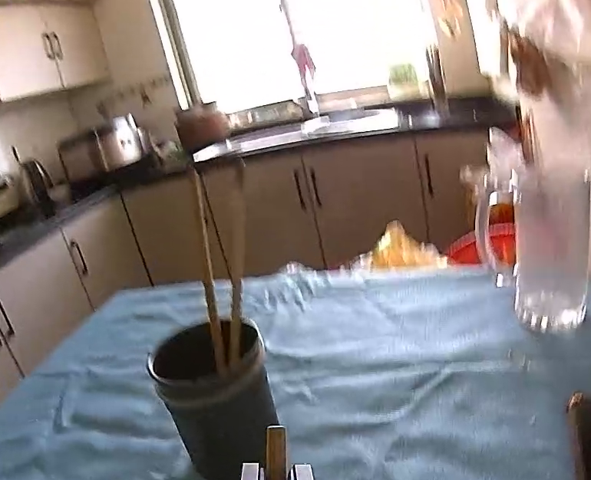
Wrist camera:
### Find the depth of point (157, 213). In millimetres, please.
1737 millimetres, roughly.

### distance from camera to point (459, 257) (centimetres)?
96.4 centimetres, roughly.

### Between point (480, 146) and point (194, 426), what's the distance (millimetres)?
Roughly 1320 millimetres.

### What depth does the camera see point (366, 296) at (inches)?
Maybe 22.0 inches.

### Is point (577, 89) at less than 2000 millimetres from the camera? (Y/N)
Y

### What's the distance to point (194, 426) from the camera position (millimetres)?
295 millimetres or so.

